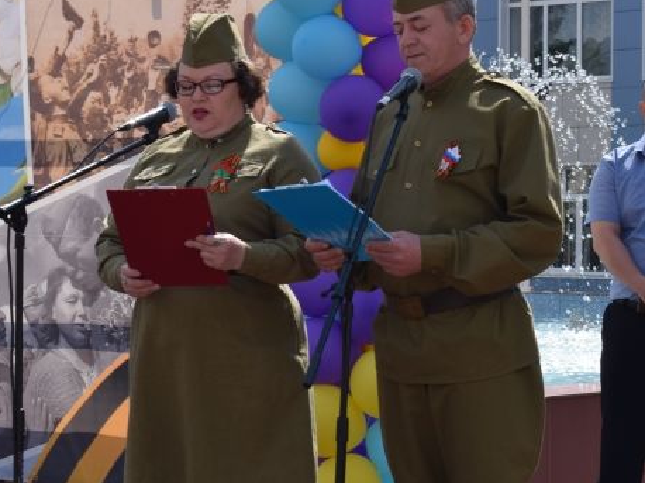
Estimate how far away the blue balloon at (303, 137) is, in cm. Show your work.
Edge pixels: (276, 122), (318, 162)
Real span ≈ 16.8 cm
Span in the image = √((318 − 276)² + (162 − 122)²) = 58 px
Focal length ≈ 1950 px
Depth = focal length × real span ÷ span in the image = 1950 × 16.8 ÷ 58 = 564.8 cm
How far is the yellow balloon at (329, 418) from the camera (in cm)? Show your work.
Edge pixels: (327, 384), (327, 458)
Real span ≈ 21.6 cm
Span in the image = 458 − 384 = 74 px
Depth = focal length × real span ÷ span in the image = 1950 × 21.6 ÷ 74 = 569.2 cm
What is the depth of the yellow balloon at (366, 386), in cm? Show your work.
Edge pixels: (371, 345), (376, 419)
Real span ≈ 21.3 cm
Span in the image = √((376 − 371)² + (419 − 345)²) = 74 px
Depth = focal length × real span ÷ span in the image = 1950 × 21.3 ÷ 74 = 561.3 cm
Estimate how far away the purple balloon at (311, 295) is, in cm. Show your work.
Edge pixels: (291, 288), (333, 288)
Real span ≈ 12.2 cm
Span in the image = 333 − 291 = 42 px
Depth = focal length × real span ÷ span in the image = 1950 × 12.2 ÷ 42 = 566.4 cm
